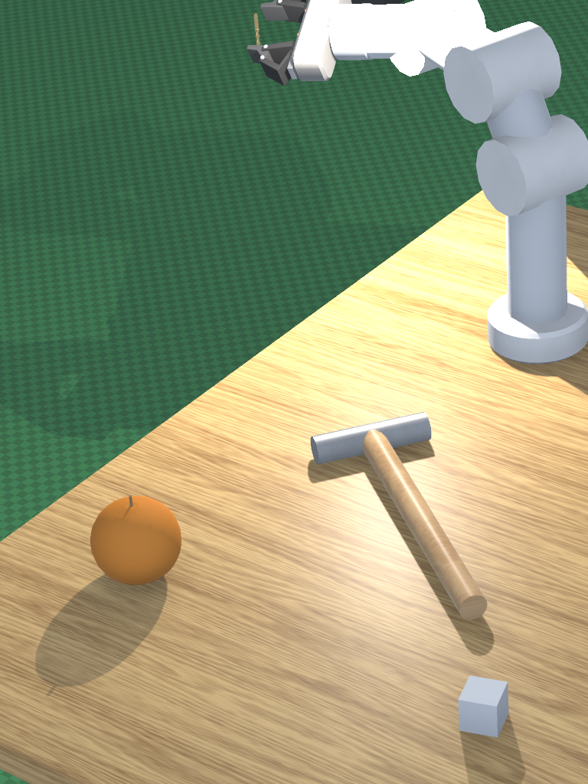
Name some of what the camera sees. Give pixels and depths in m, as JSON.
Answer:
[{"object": "cube", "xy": [483, 706], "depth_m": 1.820}]

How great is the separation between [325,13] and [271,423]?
1.755 feet

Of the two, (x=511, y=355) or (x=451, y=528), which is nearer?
(x=451, y=528)

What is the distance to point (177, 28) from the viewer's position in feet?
15.38

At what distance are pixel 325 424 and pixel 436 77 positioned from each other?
7.416ft

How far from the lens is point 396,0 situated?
15.406 feet

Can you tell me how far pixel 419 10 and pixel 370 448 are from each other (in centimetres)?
55.5

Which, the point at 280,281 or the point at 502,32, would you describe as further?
the point at 280,281

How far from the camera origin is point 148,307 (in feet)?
12.23

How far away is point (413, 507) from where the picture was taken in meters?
2.06

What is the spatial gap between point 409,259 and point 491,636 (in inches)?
25.98

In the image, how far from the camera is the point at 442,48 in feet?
7.71

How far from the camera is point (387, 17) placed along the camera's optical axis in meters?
2.50

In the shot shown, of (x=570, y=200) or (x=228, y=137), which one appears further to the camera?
(x=228, y=137)

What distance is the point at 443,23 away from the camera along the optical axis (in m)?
2.39

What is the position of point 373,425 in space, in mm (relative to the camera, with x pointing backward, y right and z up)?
(-2180, 74, -31)

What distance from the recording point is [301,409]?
2.26 metres

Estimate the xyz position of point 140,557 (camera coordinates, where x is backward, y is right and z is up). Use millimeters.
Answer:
(-1995, -131, -141)
